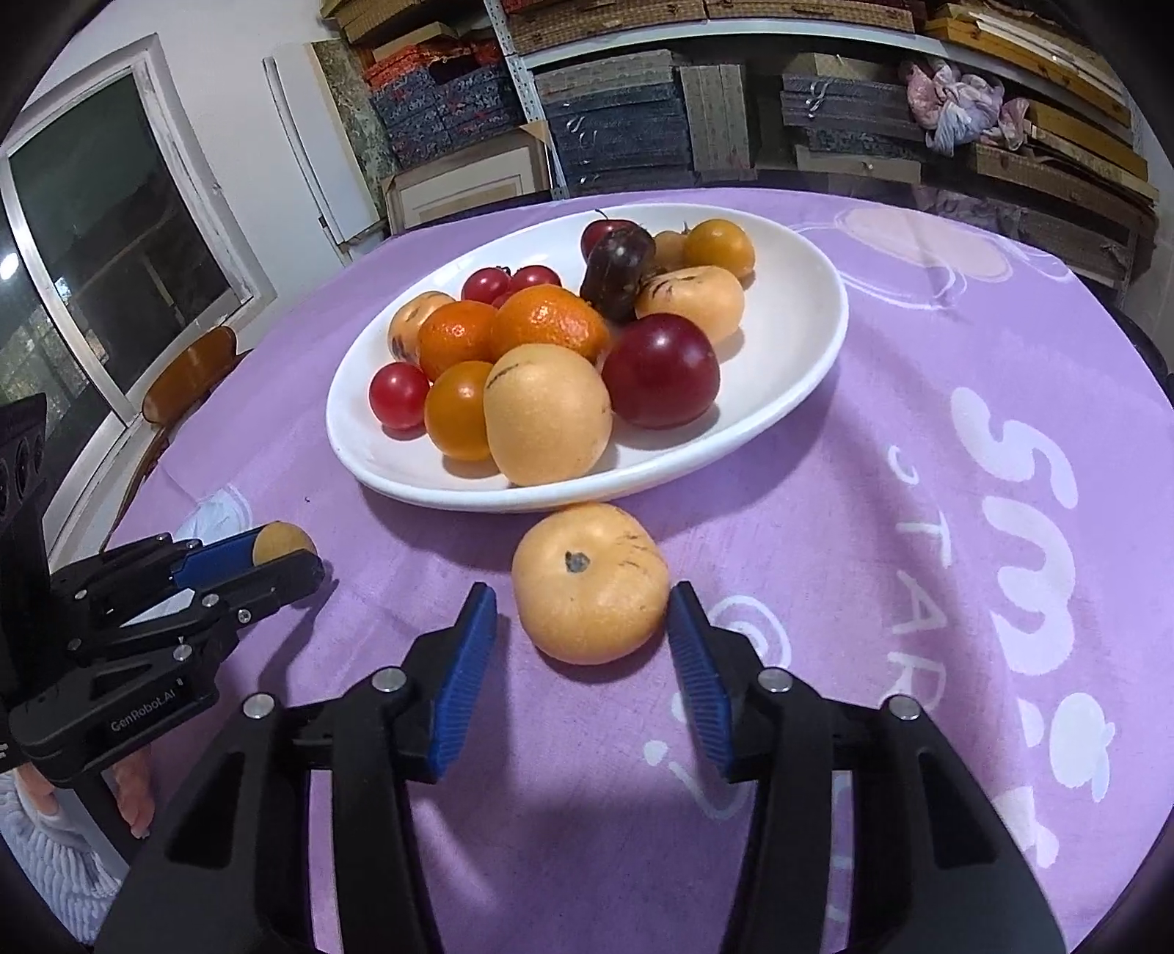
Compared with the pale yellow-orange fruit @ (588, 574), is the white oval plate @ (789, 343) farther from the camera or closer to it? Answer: farther
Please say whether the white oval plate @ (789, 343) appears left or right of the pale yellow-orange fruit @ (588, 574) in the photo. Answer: right
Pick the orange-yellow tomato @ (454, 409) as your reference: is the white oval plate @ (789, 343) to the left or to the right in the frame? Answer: right
